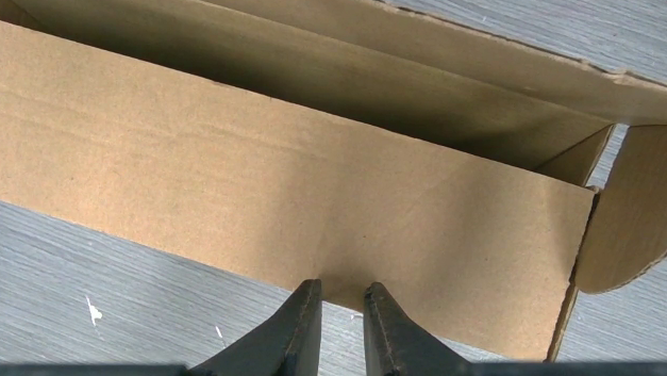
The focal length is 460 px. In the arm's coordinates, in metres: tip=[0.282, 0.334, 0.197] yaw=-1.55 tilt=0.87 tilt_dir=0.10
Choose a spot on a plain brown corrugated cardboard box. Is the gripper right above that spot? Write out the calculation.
Plain brown corrugated cardboard box: pixel (393, 173)
Where the gripper would land: (339, 292)
Offset right in the image ≈ 0.018 m
Offset up in the image ≈ 0.039 m
Image right, in the arm's axes = (cos(yaw), sin(yaw)) = (cos(-1.55), sin(-1.55)) = (0.021, -1.000)
Image up, in the arm's axes = (-sin(yaw), cos(yaw)) = (1.000, 0.021)
Move = offset right × image right + offset up × image up = 0.018 × (0.021, -1.000) + 0.039 × (1.000, 0.021) = (0.039, -0.017) m
New position = tip + move = (0.282, 0.334) + (0.039, -0.017) = (0.321, 0.317) m
Length of the move = √(0.039² + (-0.017)²) = 0.043 m
Lined up (within 0.02 m)? 0.043 ≥ 0.02, so no
